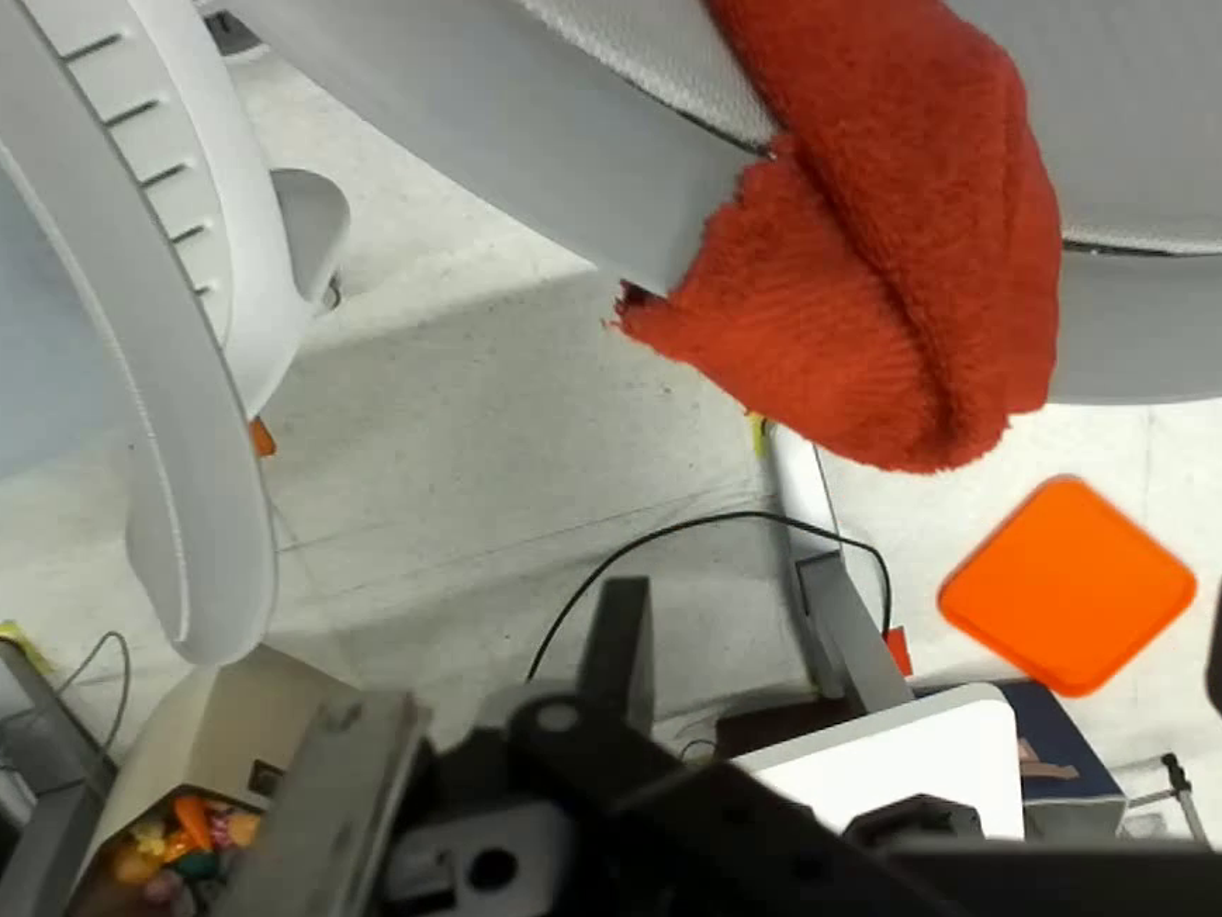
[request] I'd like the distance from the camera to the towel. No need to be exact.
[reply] 26 cm
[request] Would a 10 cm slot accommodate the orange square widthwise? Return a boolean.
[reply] false
